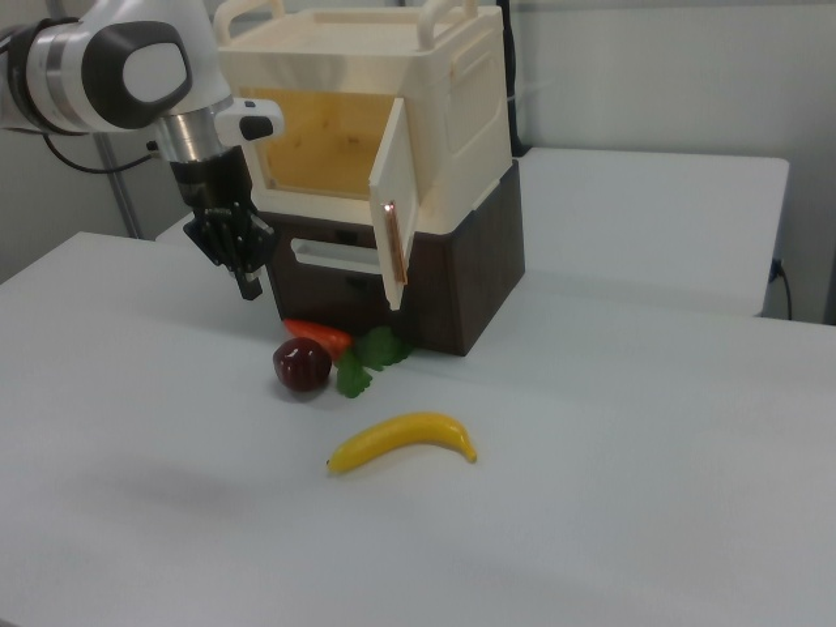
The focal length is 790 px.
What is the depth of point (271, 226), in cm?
85.1
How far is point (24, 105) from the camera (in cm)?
71.6
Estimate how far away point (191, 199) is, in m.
0.828
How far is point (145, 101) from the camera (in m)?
0.697
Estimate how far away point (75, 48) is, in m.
0.669
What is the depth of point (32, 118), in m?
0.727
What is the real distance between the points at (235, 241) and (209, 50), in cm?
20.1
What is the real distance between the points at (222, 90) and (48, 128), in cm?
16.6
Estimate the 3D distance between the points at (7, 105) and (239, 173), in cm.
22.1
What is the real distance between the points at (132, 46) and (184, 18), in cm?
8.1
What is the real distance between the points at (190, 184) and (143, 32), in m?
0.169
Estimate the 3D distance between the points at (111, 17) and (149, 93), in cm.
7.0
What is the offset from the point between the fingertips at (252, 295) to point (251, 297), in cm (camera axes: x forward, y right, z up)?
-1.2, 0.1, -0.2
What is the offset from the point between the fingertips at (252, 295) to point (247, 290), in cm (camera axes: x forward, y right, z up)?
-1.8, -0.2, 0.6
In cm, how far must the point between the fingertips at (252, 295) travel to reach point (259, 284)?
2.2
